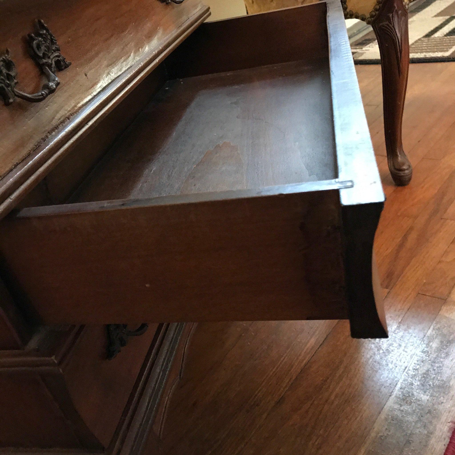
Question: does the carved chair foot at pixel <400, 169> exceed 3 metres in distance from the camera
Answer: No.

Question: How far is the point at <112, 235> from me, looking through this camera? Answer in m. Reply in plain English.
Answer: From the look of it, the point at <112, 235> is 0.61 metres from the camera.

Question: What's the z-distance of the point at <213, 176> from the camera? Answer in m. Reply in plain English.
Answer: Along the camera's viewing axis, the point at <213, 176> is 0.76 metres out.

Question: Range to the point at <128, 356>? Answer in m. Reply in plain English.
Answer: The camera is separated from the point at <128, 356> by 0.84 metres.

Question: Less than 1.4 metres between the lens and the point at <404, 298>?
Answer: Yes.

